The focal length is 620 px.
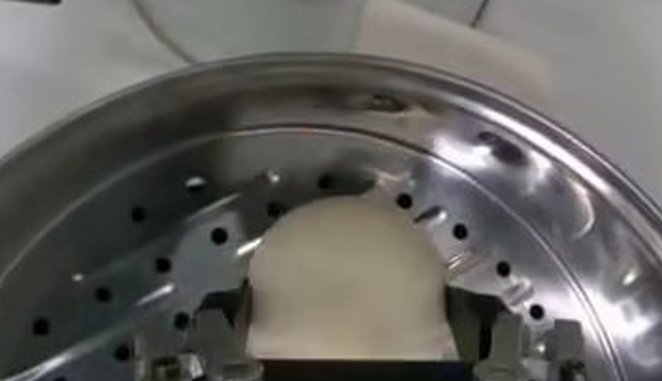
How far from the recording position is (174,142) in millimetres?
241

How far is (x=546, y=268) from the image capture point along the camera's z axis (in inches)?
10.04

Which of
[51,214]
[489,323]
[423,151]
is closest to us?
[489,323]

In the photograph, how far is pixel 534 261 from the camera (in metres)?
0.256

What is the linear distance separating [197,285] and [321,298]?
0.054 meters

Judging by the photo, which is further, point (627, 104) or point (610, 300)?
point (627, 104)

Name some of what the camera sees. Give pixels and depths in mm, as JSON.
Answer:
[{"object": "lid-side bun", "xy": [346, 278], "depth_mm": 228}]

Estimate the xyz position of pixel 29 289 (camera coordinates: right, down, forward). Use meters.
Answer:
(-0.114, 0.037, 0.233)

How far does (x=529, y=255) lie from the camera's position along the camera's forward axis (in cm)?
25.7

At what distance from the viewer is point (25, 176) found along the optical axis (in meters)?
0.184

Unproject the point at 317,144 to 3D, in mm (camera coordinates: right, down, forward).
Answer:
(-6, -20, 261)

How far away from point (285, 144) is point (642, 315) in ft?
0.487

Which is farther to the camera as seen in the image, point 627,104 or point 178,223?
point 627,104

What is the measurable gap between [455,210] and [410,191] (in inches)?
0.81

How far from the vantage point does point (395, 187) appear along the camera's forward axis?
0.265 meters

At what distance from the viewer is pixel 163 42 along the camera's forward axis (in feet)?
1.339

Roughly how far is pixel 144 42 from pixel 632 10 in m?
0.365

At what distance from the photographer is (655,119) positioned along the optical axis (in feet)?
1.508
